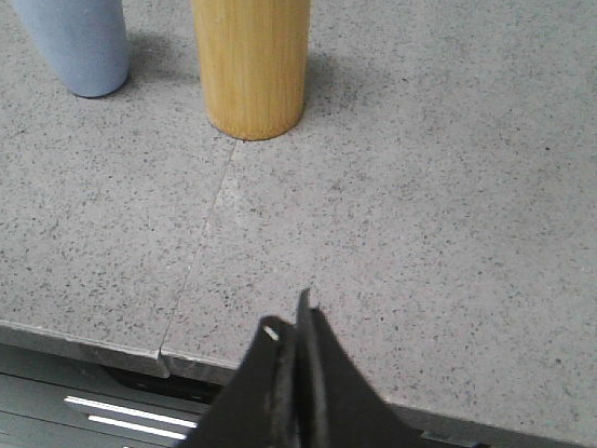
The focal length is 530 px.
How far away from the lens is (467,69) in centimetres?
47.0

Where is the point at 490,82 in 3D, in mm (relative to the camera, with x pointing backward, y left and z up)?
(-460, -165, 121)

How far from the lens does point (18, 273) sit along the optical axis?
34.2 cm

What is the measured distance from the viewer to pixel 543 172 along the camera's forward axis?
405 millimetres

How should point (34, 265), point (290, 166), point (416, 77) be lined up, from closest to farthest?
point (34, 265) < point (290, 166) < point (416, 77)

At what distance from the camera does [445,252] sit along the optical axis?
362mm

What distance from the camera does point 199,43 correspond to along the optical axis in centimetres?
36.4

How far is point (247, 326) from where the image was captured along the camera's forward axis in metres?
0.328

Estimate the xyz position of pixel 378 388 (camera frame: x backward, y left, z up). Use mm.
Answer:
(-309, -46, -94)

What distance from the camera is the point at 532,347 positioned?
326mm

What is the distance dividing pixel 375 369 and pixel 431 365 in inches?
1.31

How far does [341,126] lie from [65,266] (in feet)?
0.751

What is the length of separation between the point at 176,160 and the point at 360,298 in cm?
17.4

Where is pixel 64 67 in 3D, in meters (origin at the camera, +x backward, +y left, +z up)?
(-0.403, 0.180, 0.120)

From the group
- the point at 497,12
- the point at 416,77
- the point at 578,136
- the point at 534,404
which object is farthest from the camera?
the point at 497,12

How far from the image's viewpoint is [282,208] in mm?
378

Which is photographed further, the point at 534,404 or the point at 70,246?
the point at 70,246

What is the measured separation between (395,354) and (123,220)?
202mm

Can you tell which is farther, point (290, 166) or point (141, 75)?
point (141, 75)

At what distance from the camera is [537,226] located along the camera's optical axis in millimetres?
377

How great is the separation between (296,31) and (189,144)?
0.402ft

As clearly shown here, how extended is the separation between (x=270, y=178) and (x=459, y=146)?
0.493 feet

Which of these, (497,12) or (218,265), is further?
(497,12)
